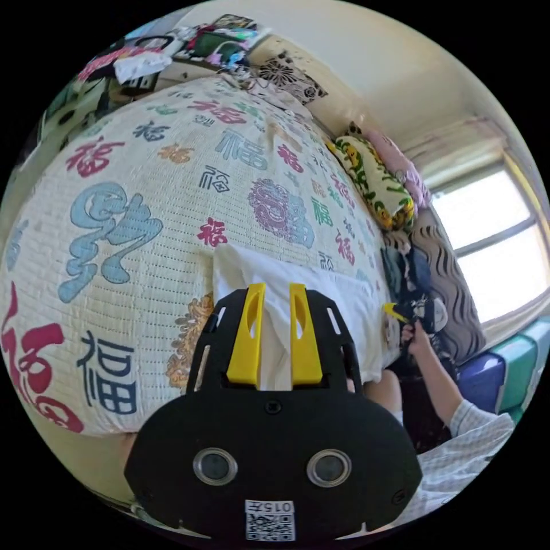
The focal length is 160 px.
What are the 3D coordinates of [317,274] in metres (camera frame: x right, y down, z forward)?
(0.101, -0.015, 0.396)

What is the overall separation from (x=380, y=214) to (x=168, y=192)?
4.809 feet

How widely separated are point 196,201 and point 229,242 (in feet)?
0.323

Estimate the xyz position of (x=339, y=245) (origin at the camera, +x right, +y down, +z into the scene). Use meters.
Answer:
(0.219, -0.123, 0.532)

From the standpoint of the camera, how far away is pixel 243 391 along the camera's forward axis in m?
0.050

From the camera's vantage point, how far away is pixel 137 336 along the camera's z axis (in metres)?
0.145

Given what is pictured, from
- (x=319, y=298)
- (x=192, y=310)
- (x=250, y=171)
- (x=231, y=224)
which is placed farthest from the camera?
(x=250, y=171)

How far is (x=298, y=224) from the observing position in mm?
411

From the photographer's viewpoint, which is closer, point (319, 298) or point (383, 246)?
point (319, 298)

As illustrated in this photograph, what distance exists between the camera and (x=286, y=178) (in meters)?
0.449

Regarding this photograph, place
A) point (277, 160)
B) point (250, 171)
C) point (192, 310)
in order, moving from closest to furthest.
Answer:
point (192, 310)
point (250, 171)
point (277, 160)

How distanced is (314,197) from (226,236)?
1.323 feet

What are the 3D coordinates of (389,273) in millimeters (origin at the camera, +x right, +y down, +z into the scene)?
(733, -46, 895)

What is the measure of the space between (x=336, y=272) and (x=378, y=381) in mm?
520

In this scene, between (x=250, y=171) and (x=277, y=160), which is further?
(x=277, y=160)

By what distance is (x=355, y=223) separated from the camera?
0.739 m

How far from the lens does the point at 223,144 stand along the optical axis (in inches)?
12.54

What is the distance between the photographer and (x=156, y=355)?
15.3 cm

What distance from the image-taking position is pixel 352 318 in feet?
1.521

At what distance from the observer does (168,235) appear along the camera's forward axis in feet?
0.671

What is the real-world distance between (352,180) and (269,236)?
1.299 m

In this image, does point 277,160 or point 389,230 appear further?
point 389,230
